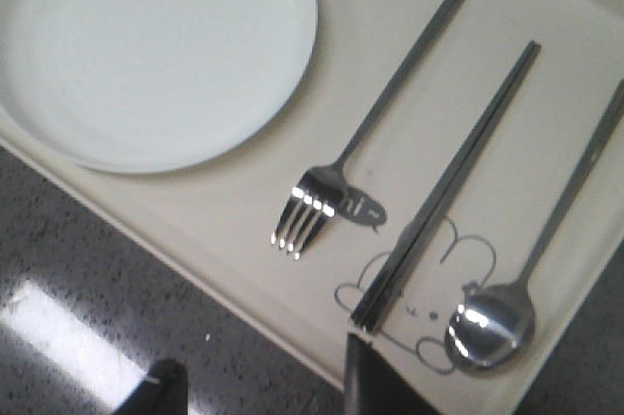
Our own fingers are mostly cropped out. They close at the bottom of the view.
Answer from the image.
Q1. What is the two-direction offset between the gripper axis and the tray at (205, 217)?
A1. 0.032m left, 0.025m down

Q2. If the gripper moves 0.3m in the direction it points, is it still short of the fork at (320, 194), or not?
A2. no

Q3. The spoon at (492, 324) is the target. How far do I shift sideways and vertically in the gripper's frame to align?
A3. 0.107m right, 0.064m down

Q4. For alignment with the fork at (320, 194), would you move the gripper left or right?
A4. right

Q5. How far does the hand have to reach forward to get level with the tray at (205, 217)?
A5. 0.191m

